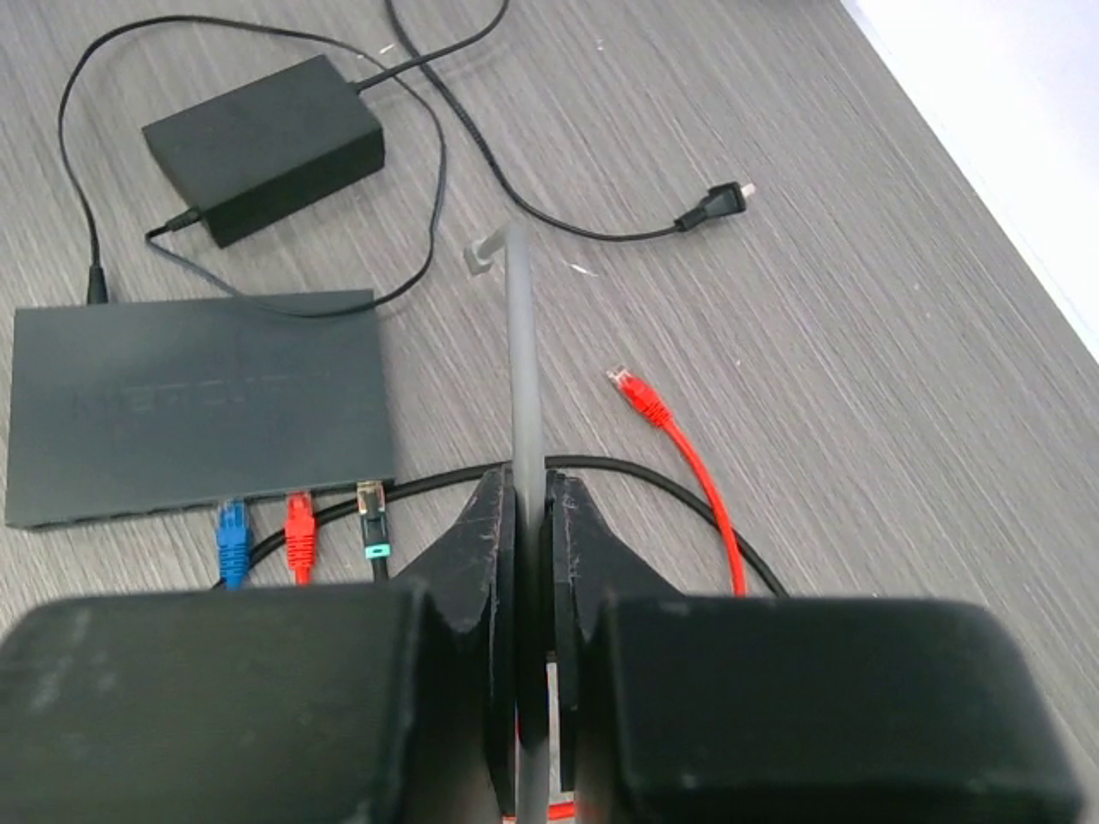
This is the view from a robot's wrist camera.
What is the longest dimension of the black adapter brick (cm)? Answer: It's 10.5 centimetres long.
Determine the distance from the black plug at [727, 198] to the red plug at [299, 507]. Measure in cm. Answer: Best guess: 30.2 centimetres.
